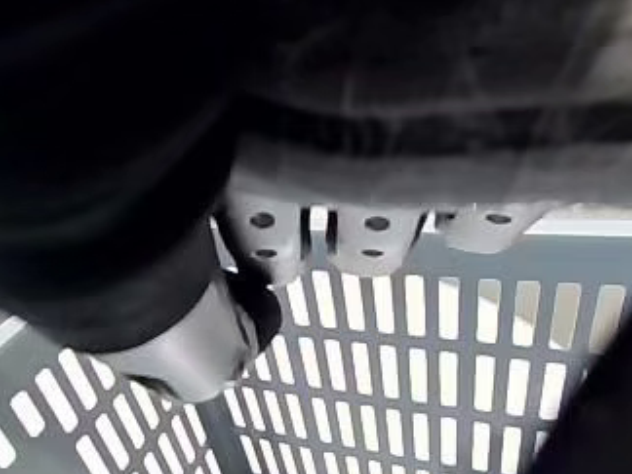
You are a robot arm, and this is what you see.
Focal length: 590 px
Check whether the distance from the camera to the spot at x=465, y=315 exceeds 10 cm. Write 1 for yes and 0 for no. 1
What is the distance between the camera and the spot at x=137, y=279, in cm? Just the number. 6.8
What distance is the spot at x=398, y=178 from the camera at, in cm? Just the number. 6.8
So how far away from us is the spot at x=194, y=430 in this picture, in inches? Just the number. 13.6
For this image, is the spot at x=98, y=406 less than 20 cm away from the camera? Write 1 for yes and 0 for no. 0
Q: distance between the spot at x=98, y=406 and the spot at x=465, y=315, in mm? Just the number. 180
